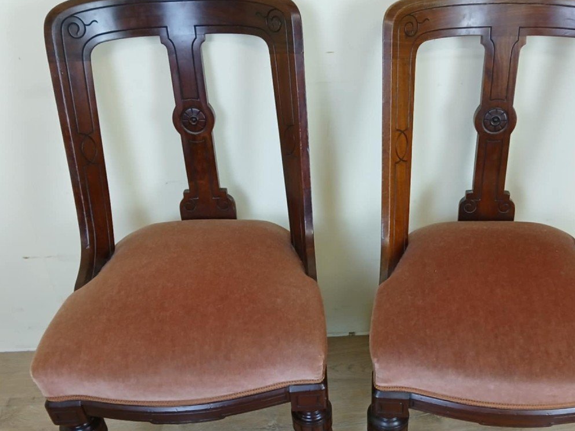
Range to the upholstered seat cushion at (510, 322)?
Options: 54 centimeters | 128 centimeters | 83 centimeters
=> 128 centimeters
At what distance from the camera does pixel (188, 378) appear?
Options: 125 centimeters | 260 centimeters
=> 125 centimeters
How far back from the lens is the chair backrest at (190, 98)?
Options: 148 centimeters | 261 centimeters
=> 148 centimeters
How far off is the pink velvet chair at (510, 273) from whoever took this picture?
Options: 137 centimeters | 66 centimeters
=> 137 centimeters
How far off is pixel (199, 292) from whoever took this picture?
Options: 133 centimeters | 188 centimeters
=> 133 centimeters
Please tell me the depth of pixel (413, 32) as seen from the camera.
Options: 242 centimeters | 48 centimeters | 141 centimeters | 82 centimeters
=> 141 centimeters
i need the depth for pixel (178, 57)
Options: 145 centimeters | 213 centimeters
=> 145 centimeters
